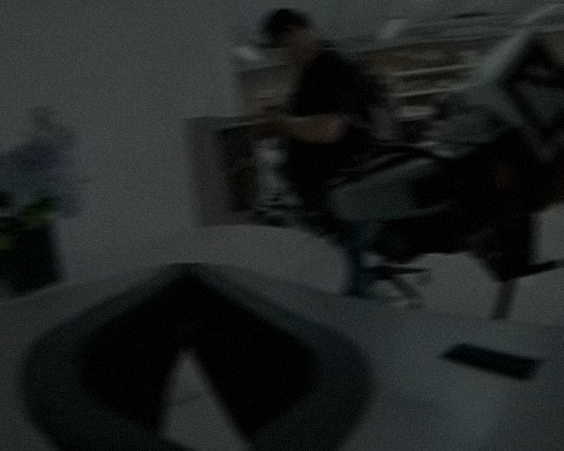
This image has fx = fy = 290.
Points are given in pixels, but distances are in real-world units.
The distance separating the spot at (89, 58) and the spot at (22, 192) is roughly 517 mm.
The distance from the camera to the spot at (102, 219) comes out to 687 mm.
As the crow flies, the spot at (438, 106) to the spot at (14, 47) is 698 mm.
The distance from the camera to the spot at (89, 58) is 546 mm.
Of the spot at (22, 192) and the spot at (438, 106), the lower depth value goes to the spot at (438, 106).
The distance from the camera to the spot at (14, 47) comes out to 326 mm.
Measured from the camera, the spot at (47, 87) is 435 mm away.
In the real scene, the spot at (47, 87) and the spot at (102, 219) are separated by 382 mm, point to point.
